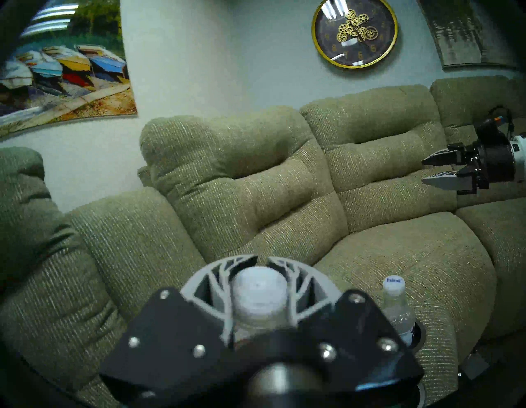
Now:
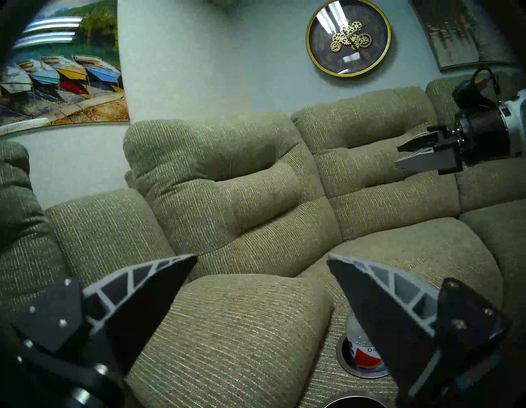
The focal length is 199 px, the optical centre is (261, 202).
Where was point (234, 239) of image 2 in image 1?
[255, 235]
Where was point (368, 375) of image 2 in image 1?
hidden
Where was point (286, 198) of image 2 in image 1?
[300, 194]
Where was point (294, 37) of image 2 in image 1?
[299, 25]
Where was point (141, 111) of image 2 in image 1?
[148, 103]
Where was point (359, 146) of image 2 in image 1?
[366, 142]
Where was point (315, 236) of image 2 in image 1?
[327, 230]
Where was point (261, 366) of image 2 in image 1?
hidden
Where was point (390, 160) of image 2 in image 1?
[395, 157]
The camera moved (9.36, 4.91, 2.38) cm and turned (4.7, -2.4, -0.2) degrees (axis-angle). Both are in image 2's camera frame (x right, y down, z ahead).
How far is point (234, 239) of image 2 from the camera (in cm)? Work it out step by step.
Match in image 1: (255, 235)
Lens distortion: small
With the camera's turn undone = (255, 235) rotated by (-4.7, 2.4, 0.2) degrees = (263, 252)
Disparity in x = 263 - 234 = 29 px
Pixels from centre = 263 - 261 = 2 px
Depth = (focal length * move right - pixels from centre * move ahead) / disparity = (199 * 9.36 - 2 * 2.38) / 29 = (1862.64 - 4.76) / 29 = 1857.88 / 29 = 64.1 cm
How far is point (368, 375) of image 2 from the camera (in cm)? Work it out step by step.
Match in image 1: hidden, so can't triangulate
Depth ≈ 22.0 cm
